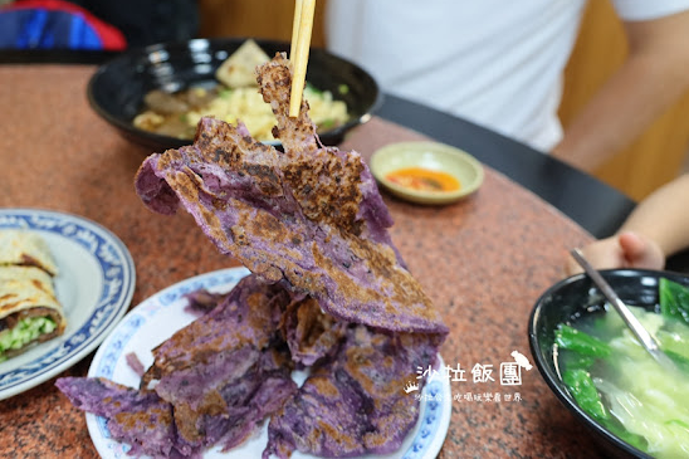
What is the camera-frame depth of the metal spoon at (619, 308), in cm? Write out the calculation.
Edge pixels: (570, 250), (672, 370)
Physical size parallel to the image plane ≈ 9.0 cm
Size in pixels = sqrt((672 - 570)^2 + (370 - 250)^2) = 157 px
Focal length ≈ 660 px
Depth = focal length * physical size / size in pixels = 660 * 9.0 / 157 = 37.8 cm
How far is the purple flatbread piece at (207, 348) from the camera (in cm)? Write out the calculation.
Edge pixels: (159, 395), (287, 293)
Physical size parallel to the image plane ≈ 8.8 cm
Size in pixels = sqrt((287 - 159)^2 + (395 - 293)^2) = 164 px
Depth = focal length * physical size / size in pixels = 660 * 8.8 / 164 = 35.4 cm
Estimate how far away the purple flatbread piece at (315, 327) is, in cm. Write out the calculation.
Edge pixels: (287, 308), (338, 344)
Physical size parallel to the image plane ≈ 3.3 cm
Size in pixels = sqrt((338 - 287)^2 + (344 - 308)^2) = 62 px
Depth = focal length * physical size / size in pixels = 660 * 3.3 / 62 = 35.1 cm
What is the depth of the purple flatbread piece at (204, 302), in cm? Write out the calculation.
Edge pixels: (187, 306), (226, 294)
Physical size parallel to the image plane ≈ 2.5 cm
Size in pixels = sqrt((226 - 187)^2 + (306 - 294)^2) = 41 px
Depth = focal length * physical size / size in pixels = 660 * 2.5 / 41 = 40.2 cm
